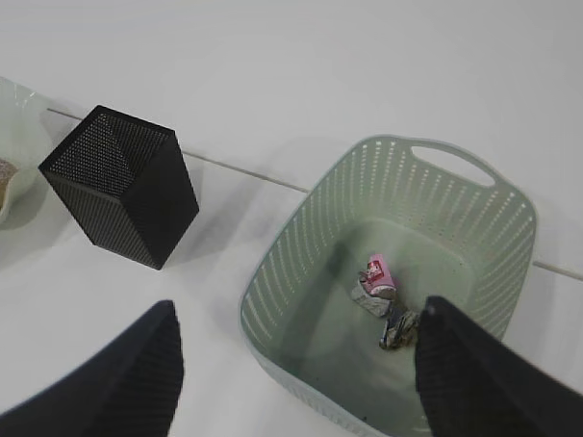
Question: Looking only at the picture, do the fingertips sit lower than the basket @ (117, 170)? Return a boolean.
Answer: true

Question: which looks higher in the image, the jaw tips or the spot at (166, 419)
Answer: the jaw tips

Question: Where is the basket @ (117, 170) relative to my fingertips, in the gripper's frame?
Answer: left by 15.5 cm, down by 7.0 cm, forward by 31.1 cm

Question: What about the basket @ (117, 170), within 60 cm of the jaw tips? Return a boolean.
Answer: true

